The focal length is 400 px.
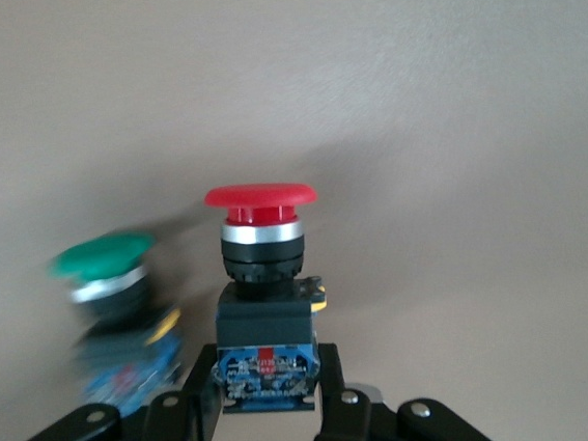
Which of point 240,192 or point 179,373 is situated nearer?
point 240,192

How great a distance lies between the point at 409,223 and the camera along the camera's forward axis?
0.653 ft

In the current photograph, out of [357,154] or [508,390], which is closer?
[357,154]

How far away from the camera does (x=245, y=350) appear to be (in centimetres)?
13.8

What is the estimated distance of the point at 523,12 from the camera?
0.182 m

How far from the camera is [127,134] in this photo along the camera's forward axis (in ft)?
0.611

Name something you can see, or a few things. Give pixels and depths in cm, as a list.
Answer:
- red button (261,198): 13.7 cm

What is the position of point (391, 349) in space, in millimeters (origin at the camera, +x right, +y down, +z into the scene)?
(51, 68, 211)

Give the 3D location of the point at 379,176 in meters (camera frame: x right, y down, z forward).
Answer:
(0.041, -0.021, 0.194)

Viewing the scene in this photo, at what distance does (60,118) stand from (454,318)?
217 millimetres

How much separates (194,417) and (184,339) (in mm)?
91

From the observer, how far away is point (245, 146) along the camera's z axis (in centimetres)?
18.9

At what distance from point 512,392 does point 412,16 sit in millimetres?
203

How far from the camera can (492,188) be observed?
197mm

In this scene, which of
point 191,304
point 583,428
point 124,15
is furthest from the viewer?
point 583,428

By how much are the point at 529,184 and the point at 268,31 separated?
0.480ft

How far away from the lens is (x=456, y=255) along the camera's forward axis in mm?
203

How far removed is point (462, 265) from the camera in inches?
8.04
